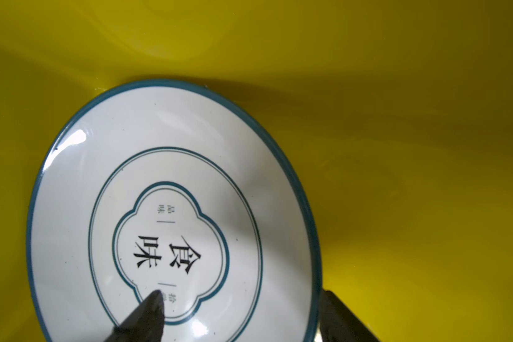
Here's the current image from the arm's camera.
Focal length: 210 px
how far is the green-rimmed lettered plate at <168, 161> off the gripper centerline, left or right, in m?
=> Left 0.046 metres.
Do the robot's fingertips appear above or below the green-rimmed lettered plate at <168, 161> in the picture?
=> Below.
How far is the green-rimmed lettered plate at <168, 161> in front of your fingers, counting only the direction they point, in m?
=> 0.066 metres.
